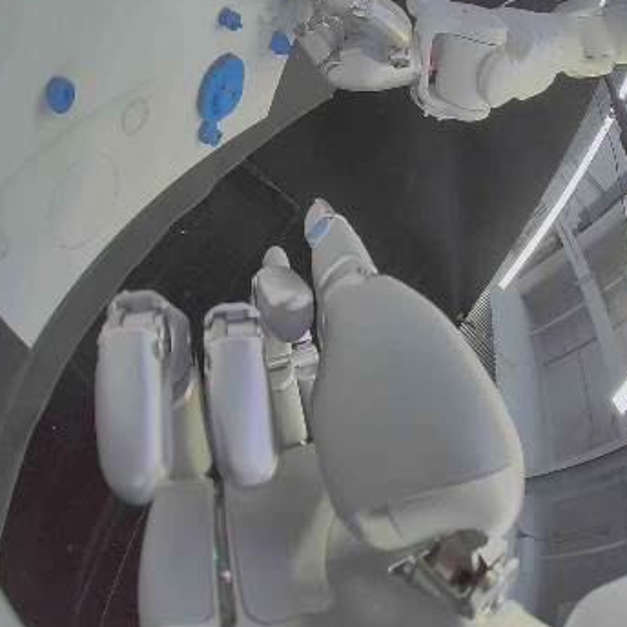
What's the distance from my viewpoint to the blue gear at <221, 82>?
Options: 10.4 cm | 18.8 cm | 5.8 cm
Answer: 18.8 cm
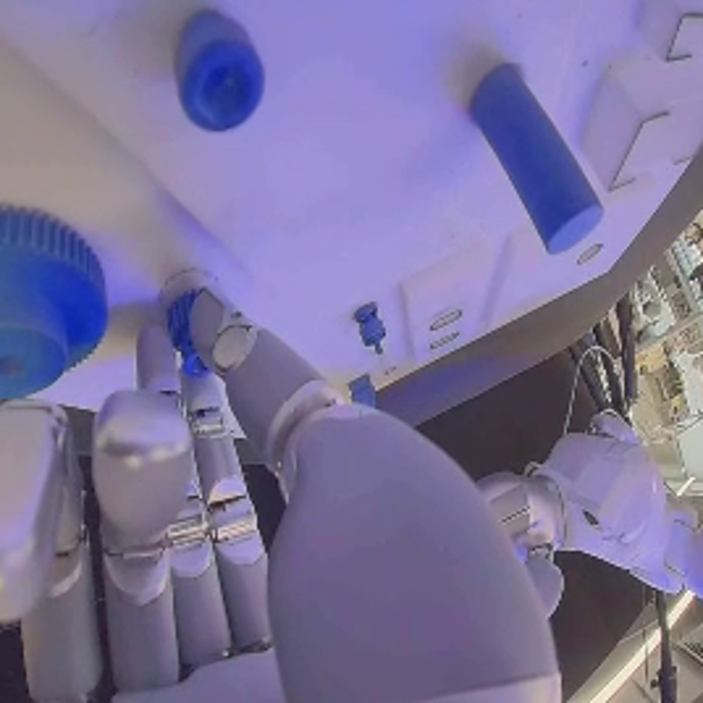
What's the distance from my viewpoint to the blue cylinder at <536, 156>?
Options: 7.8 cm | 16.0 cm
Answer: 7.8 cm
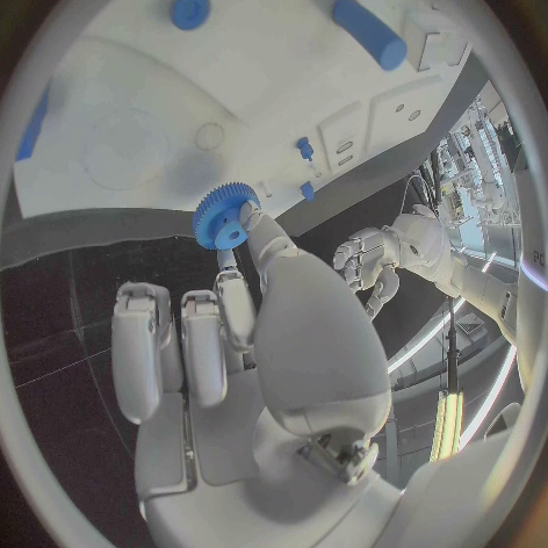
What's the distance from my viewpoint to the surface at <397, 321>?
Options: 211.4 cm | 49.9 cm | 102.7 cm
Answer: 102.7 cm
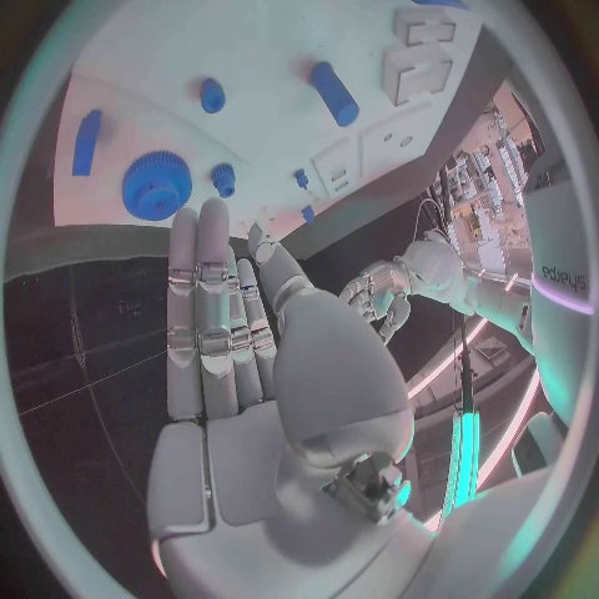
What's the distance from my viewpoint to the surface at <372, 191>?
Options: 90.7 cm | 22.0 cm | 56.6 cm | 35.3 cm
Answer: 35.3 cm
